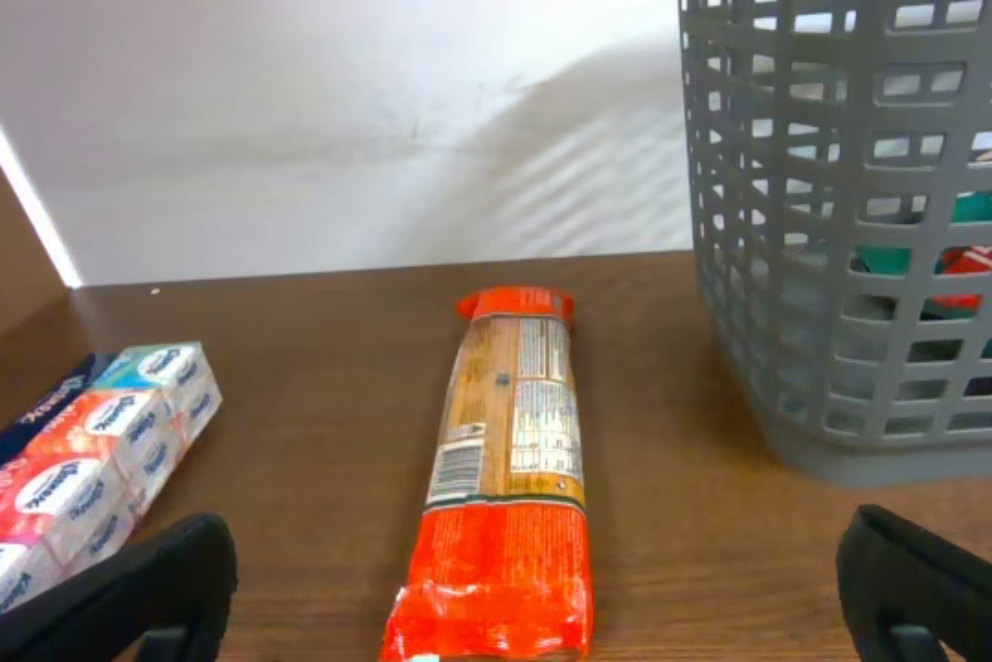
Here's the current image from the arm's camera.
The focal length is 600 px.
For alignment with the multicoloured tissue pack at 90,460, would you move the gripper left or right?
Should be left.
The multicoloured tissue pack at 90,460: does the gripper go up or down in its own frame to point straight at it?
Move down.
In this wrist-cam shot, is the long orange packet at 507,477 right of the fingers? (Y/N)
N
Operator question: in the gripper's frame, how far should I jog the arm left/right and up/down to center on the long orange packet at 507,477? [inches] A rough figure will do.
Go 1 in to the left and 5 in down.
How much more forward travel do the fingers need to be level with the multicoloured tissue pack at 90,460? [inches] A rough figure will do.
7 in or so.
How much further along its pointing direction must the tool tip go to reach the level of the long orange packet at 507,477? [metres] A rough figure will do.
Roughly 0.17 m ahead of the tips.
